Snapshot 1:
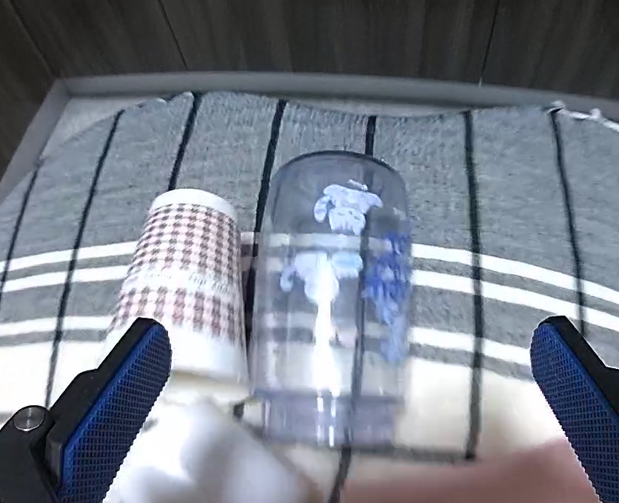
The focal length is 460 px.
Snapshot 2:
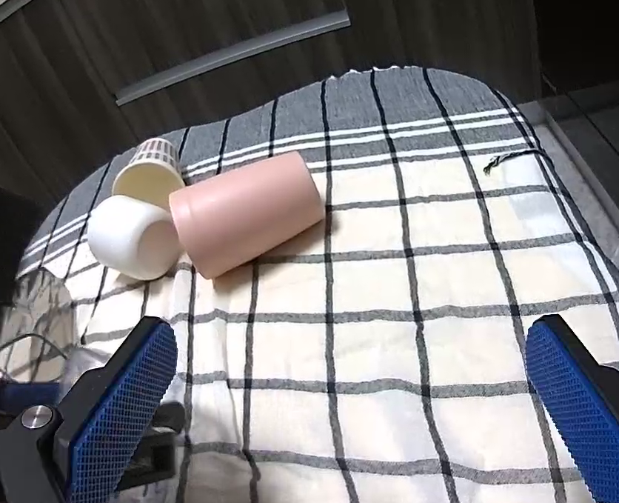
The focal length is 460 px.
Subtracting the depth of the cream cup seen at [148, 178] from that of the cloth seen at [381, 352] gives -0.132 m.
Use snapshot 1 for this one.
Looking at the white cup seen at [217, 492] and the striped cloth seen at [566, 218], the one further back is the striped cloth.
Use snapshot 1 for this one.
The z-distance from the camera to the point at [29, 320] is 0.250 m.
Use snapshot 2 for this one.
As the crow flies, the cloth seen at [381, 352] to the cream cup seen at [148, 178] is 0.263 m.
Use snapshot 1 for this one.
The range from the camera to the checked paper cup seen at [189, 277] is 0.188 m.
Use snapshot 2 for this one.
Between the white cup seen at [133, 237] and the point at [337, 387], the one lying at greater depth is the white cup seen at [133, 237].
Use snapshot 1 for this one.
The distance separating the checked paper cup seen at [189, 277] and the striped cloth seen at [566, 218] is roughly 0.205 m.
